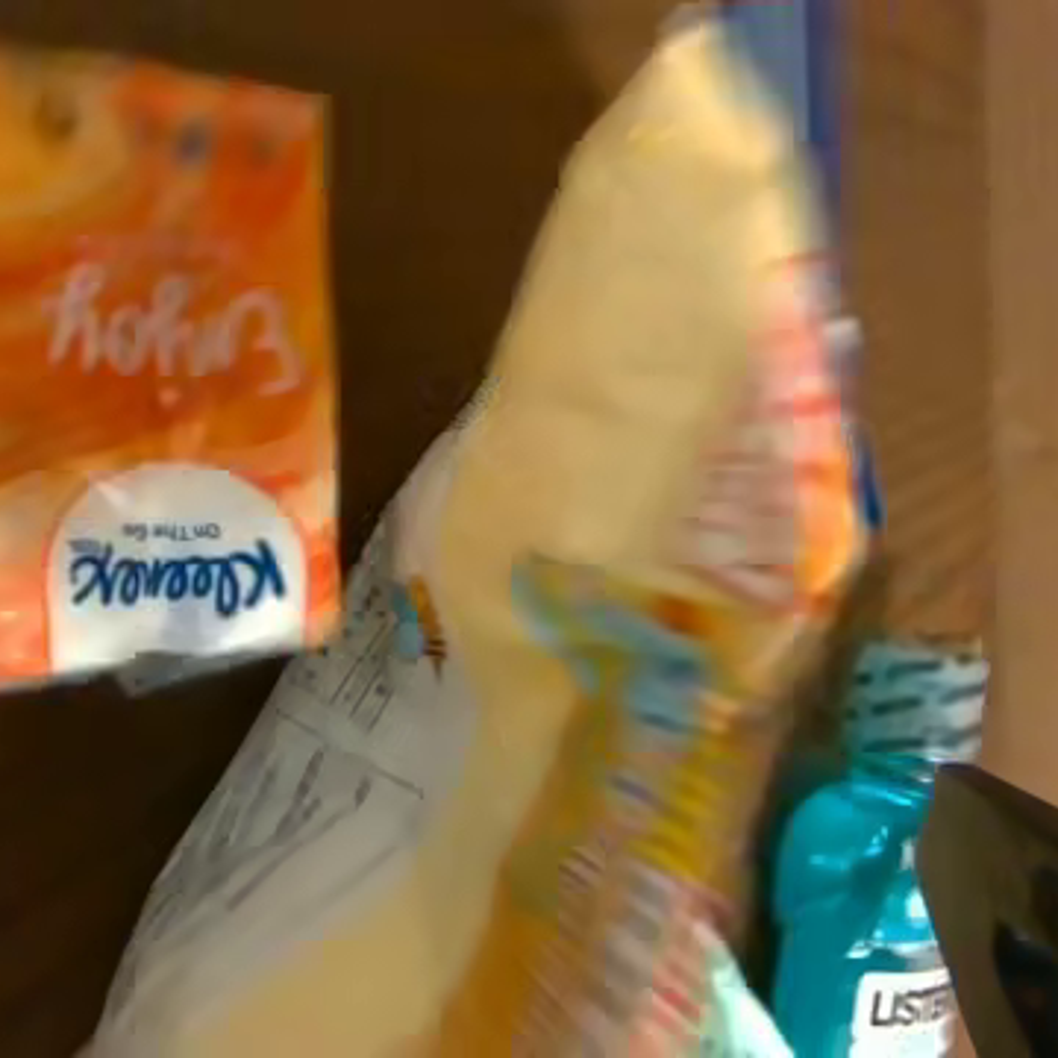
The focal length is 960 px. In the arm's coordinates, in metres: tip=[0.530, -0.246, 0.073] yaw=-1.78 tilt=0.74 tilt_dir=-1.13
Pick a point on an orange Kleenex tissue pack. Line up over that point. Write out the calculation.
Orange Kleenex tissue pack: at (95, 186)
Spot straight below the gripper: (147, 739)
Gap right in the image ≈ -0.018 m
Gap up in the image ≈ 0.076 m
Image right, in the arm's axes = (cos(yaw), sin(yaw)) = (cos(-1.78), sin(-1.78)) = (-0.208, -0.978)
Image up, in the arm's axes = (-sin(yaw), cos(yaw)) = (0.978, -0.208)
Move = gap right × image right + gap up × image up = -0.018 × (-0.208, -0.978) + 0.076 × (0.978, -0.208) = (0.078, 0.002) m
Goal = tip + move = (0.530, -0.246) + (0.078, 0.002) = (0.608, -0.244) m
Distance to move = √(0.078² + 0.002²) = 0.078 m
Lined up to begin with (within 0.02 m)? 0.078 ≥ 0.02, so no
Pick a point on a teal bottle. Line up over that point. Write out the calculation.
Teal bottle: at (865, 985)
Spot straight below the gripper: (147, 739)
Gap right in the image ≈ 0.178 m
Gap up in the image ≈ -0.082 m
Image right, in the arm's axes = (cos(yaw), sin(yaw)) = (cos(-1.78), sin(-1.78)) = (-0.208, -0.978)
Image up, in the arm's axes = (-sin(yaw), cos(yaw)) = (0.978, -0.208)
Move = gap right × image right + gap up × image up = 0.178 × (-0.208, -0.978) + (-0.082) × (0.978, -0.208) = (-0.117, -0.157) m
Goal = tip + move = (0.530, -0.246) + (-0.117, -0.157) = (0.413, -0.403) m
Distance to move = √((-0.117)² + (-0.157)²) = 0.196 m
Lined up to begin with (within 0.02 m)? 0.196 ≥ 0.02, so no
